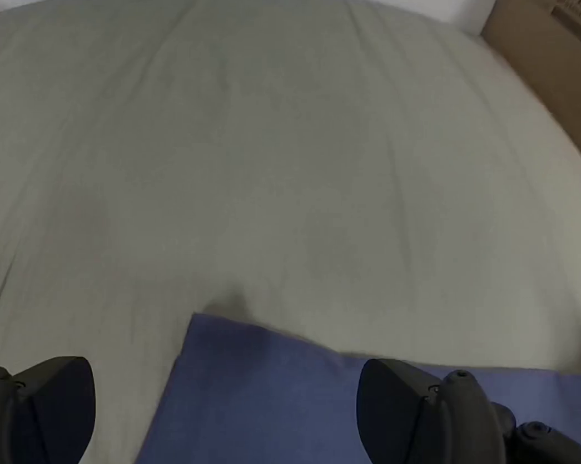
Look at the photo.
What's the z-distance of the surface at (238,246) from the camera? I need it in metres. Depth: 0.208 metres.
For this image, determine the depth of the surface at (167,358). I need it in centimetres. About 16.1 centimetres.
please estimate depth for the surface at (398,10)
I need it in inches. Roughly 24.1 inches.
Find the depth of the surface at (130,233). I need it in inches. 7.6 inches.
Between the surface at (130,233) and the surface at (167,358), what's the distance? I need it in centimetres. I'd say 8.8 centimetres.
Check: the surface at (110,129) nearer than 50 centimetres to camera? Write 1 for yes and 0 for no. 1
